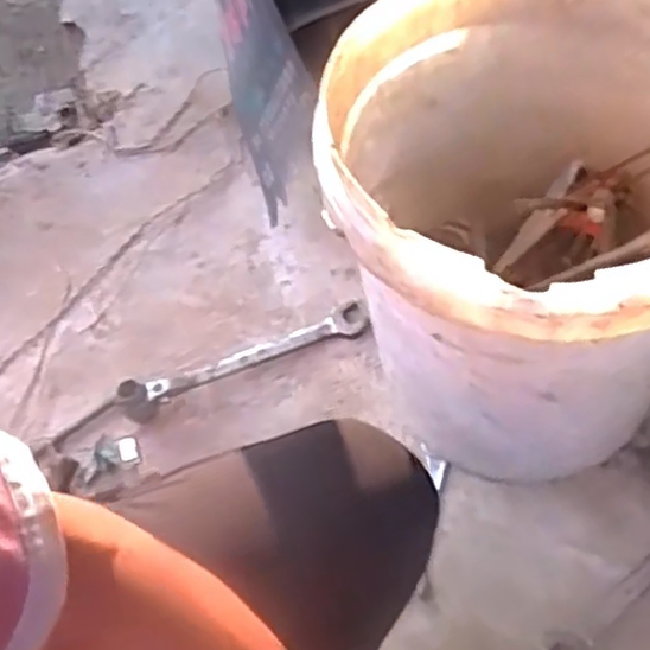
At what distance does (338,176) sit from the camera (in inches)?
20.41

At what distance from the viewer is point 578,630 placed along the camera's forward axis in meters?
0.684

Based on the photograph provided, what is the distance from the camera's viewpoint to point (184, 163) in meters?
1.120

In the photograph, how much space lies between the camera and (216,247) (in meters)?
1.004

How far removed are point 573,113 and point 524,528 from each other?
0.378 meters

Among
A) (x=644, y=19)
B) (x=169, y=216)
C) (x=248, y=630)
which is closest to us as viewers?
(x=248, y=630)

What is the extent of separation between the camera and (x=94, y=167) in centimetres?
116.1

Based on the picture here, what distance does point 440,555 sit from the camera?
75.8 cm

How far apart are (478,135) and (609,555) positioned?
1.277 feet

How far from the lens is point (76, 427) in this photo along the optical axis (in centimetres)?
93.6

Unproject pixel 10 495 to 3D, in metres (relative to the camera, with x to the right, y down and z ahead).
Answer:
(-0.128, 0.069, 0.339)

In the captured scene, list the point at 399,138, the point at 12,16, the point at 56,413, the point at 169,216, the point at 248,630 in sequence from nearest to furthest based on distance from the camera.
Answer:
the point at 248,630 → the point at 399,138 → the point at 56,413 → the point at 169,216 → the point at 12,16

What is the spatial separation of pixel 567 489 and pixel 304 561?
1.063ft

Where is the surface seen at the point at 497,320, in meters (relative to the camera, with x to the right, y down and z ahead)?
(0.102, -0.003, 0.477)

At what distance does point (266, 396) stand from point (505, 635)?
0.342 m

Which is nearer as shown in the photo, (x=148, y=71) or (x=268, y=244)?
(x=268, y=244)

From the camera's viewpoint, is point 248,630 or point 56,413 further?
point 56,413

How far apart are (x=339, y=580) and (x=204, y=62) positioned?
835 mm

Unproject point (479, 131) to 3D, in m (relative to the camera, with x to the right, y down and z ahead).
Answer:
(0.143, -0.179, 0.733)

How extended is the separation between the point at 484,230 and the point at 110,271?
0.492m

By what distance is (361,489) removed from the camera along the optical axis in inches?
21.53

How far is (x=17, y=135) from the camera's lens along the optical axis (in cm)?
146.2

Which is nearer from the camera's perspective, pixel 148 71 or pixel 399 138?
pixel 399 138
